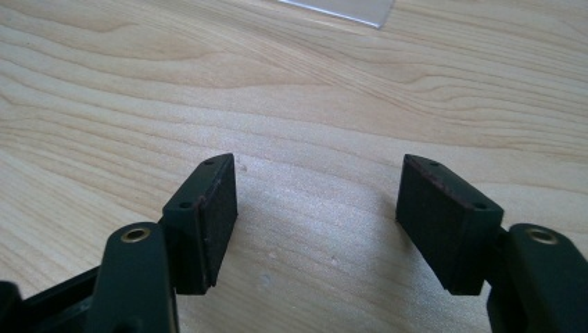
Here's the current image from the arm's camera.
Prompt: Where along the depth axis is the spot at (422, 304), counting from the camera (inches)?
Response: about 4.0 in

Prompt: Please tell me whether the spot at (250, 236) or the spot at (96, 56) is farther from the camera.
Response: the spot at (96, 56)

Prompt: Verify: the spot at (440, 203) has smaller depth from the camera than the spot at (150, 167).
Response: yep

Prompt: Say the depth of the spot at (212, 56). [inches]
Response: about 6.0 in

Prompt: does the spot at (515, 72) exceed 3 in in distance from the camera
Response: yep

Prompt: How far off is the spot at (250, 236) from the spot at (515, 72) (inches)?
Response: about 5.8 in

